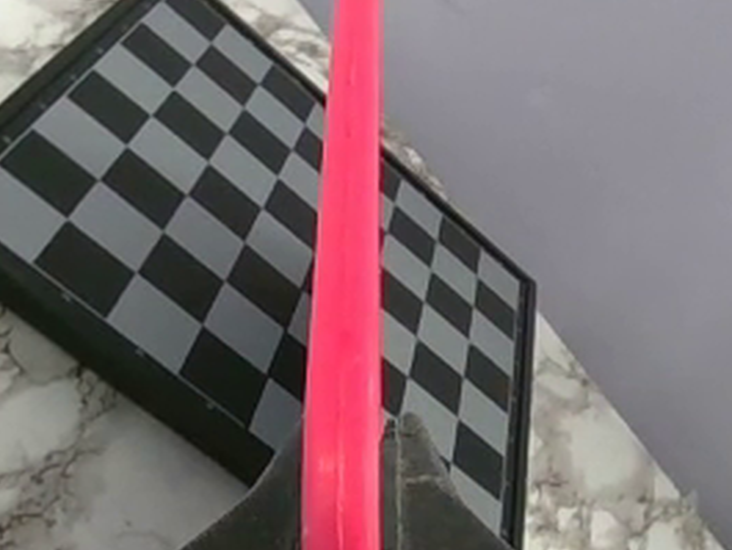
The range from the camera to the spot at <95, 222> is 0.461 m.
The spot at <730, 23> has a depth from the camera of 0.720 m.
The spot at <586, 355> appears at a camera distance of 0.807 m.
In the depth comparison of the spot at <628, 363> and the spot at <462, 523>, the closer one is the spot at <462, 523>.
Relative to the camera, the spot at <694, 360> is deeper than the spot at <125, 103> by 0.239 m.
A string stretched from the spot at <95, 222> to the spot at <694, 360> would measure 0.475 m.
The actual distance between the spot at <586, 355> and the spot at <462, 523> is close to 0.724 m.
